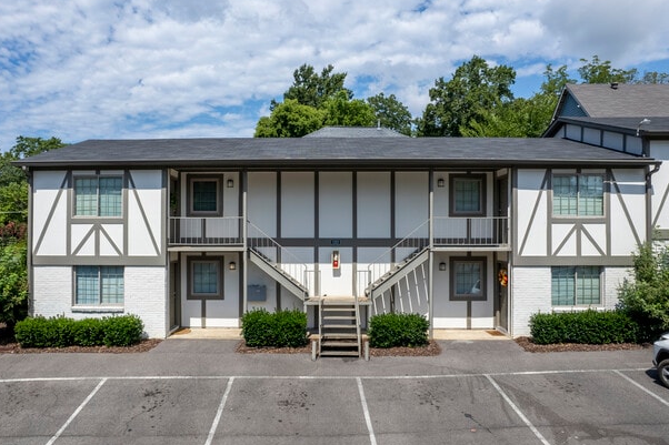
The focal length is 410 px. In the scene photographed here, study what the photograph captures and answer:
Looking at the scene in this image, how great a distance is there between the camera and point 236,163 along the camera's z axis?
12.6 metres

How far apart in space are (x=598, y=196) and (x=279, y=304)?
35.8 ft

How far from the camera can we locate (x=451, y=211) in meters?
14.1

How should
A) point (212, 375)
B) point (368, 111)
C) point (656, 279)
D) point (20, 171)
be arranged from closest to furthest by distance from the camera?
point (212, 375) < point (656, 279) < point (368, 111) < point (20, 171)

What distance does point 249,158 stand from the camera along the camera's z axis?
41.8ft

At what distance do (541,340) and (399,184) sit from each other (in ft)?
21.2

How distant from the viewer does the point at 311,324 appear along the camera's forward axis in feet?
46.5

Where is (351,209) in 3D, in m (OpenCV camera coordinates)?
(0.59, -0.46, 14.07)

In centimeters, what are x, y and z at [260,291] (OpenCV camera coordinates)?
(-253, 236, 1393)

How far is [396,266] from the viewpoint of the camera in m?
13.9

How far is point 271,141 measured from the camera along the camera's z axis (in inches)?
663

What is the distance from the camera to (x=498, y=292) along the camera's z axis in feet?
46.4

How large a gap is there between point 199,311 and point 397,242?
7.30m

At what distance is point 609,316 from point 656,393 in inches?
138

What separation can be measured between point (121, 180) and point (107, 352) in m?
5.30

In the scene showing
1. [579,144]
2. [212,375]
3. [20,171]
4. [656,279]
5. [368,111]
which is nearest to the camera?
[212,375]

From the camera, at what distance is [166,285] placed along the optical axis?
1297 centimetres

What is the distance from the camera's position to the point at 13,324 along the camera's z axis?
43.5ft

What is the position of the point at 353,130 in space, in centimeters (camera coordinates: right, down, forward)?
(132, -631, 2808)

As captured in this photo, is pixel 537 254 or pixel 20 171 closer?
pixel 537 254

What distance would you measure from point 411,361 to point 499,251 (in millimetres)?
4778

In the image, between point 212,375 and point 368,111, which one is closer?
point 212,375

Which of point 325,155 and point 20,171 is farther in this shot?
point 20,171
